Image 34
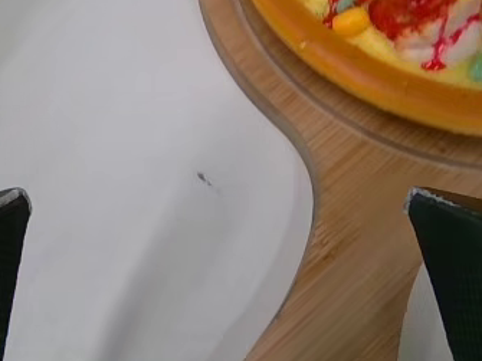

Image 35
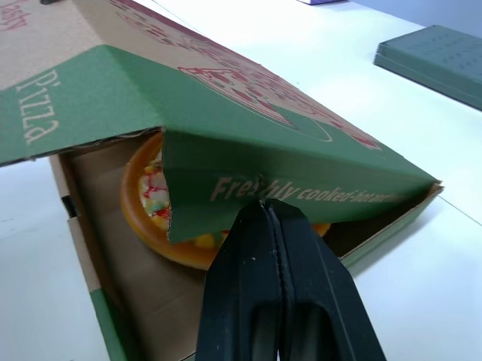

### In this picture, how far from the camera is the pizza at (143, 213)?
About 8.1 inches.

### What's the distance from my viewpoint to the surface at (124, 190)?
8.6 inches from the camera.

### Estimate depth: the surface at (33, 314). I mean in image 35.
Its depth is about 7.1 inches.

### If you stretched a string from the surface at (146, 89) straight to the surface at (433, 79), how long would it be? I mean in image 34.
Estimated: 3.6 inches.

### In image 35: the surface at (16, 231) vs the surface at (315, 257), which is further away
The more distant is the surface at (16, 231).

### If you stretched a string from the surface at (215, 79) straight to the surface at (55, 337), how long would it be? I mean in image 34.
Around 3.9 inches.

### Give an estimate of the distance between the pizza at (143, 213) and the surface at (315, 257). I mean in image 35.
~6.3 inches

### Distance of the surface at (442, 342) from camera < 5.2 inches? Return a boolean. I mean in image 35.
false

